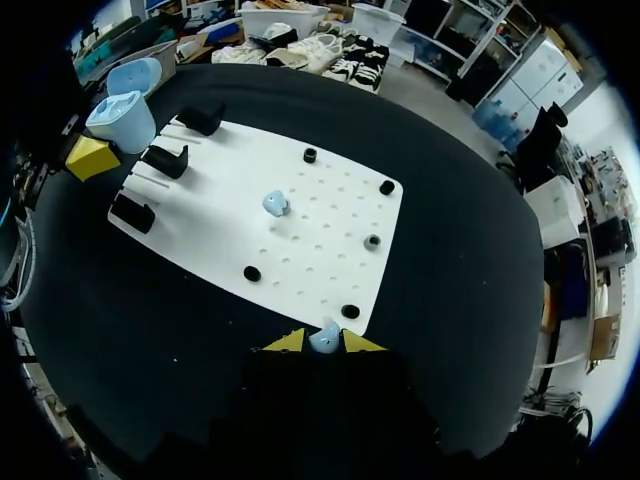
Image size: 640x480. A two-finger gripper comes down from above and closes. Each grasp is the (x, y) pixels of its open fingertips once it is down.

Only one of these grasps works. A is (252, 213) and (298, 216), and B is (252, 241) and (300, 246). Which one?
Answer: A

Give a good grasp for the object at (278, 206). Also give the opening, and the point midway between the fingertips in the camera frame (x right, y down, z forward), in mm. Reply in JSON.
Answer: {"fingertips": [[253, 219], [298, 212]], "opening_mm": 37, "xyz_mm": [-39, -28, 163]}

